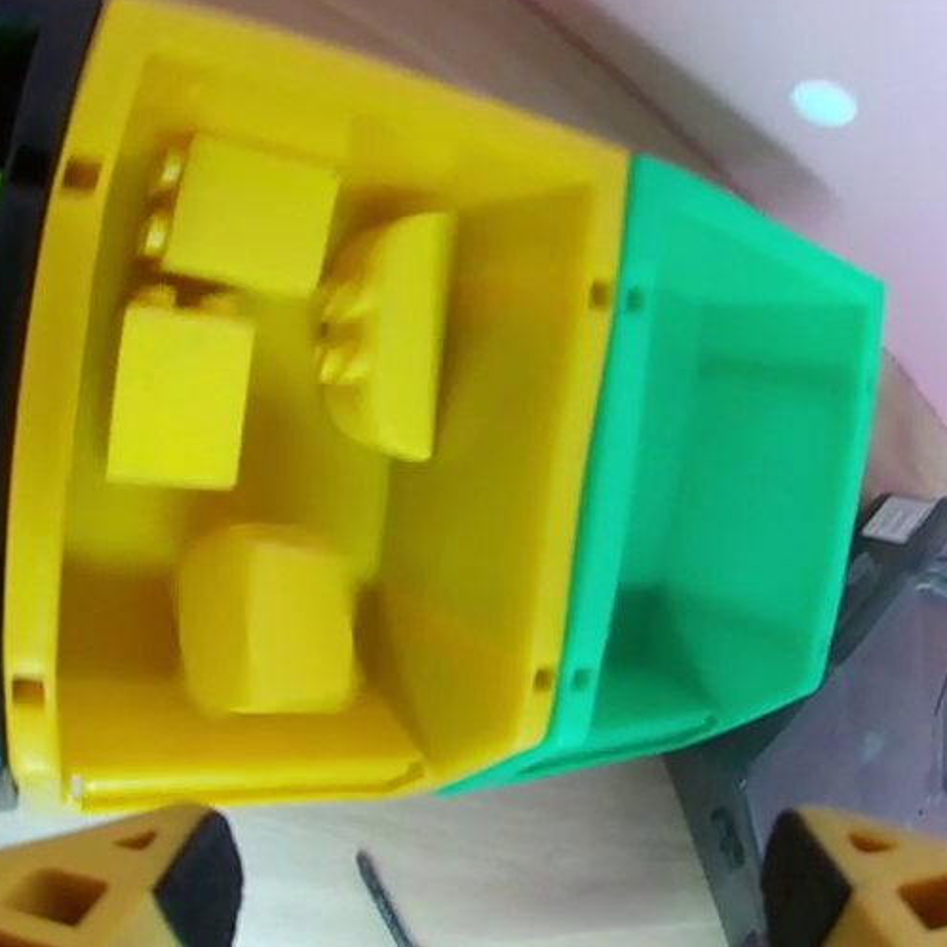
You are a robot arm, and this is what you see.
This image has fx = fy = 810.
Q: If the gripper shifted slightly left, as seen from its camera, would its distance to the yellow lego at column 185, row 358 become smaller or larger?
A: Smaller.
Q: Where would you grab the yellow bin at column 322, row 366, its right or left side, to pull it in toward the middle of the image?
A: Right.
